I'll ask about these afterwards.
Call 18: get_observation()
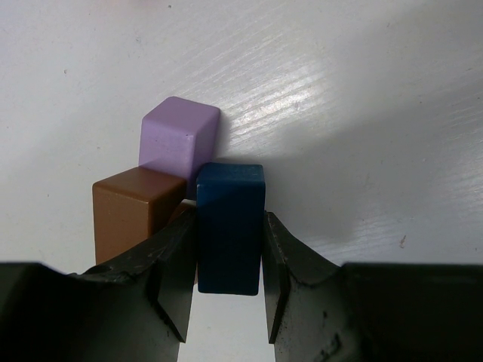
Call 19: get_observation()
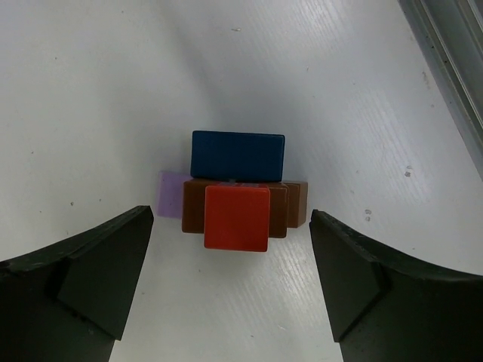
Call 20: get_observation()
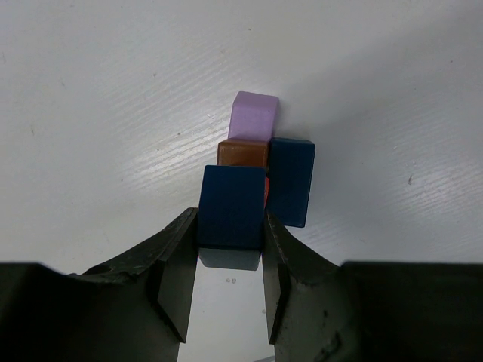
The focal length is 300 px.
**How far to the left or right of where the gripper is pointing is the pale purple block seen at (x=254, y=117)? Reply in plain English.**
For the pale purple block seen at (x=254, y=117): 14 mm right.

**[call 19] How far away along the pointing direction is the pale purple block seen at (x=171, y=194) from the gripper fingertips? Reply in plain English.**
Roughly 38 mm.

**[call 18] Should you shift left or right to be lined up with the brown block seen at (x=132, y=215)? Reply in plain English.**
It's left for the brown block seen at (x=132, y=215).

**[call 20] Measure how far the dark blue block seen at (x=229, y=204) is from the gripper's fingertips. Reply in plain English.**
My estimate: 18 mm.

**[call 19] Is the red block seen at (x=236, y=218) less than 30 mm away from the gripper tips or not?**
Yes.

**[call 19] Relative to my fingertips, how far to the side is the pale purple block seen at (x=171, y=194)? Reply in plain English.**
Best guess: 41 mm left.

